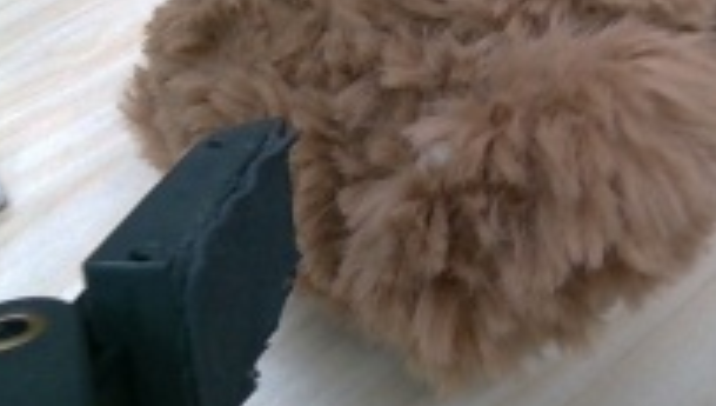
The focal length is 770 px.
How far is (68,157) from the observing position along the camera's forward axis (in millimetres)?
225

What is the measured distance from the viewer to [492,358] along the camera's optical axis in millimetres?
125

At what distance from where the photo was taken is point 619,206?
108 millimetres

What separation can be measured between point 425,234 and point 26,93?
0.165 m

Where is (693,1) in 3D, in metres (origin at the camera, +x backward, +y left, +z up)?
(-0.108, -0.050, 0.030)

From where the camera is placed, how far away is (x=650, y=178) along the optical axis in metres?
0.107

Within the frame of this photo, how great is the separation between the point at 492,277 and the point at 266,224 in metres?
0.041

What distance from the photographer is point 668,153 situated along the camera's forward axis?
0.106 metres

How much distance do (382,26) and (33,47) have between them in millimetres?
164

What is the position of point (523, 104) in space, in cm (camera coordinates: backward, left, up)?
(-11.0, -2.5, 1.5)

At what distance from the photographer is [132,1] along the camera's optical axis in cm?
25.7

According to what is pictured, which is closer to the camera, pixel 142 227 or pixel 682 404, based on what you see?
pixel 142 227

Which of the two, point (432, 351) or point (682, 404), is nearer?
point (432, 351)

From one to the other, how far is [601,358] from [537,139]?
0.087m

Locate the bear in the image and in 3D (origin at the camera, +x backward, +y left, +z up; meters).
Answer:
(513, 12), at (-0.114, -0.024, 0.029)

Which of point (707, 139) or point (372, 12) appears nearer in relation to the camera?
point (707, 139)

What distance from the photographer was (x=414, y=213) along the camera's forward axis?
0.119 metres

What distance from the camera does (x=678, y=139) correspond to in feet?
0.349
